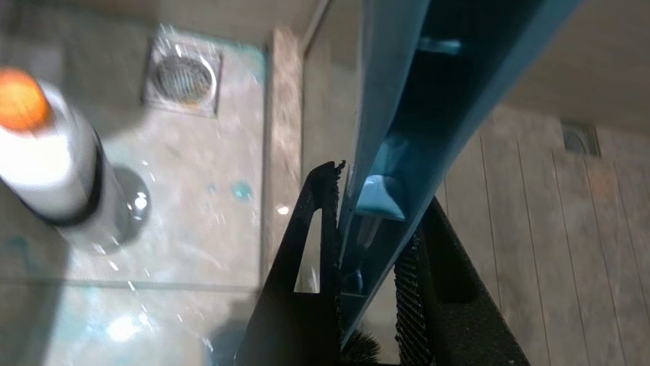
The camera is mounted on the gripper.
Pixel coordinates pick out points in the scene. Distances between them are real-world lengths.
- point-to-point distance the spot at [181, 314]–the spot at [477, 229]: 464mm
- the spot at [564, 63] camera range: 626mm
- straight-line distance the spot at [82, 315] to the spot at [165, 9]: 413mm
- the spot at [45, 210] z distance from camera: 301mm
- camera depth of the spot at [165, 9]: 552mm
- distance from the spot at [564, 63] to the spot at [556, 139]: 208mm
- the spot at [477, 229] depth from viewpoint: 639mm
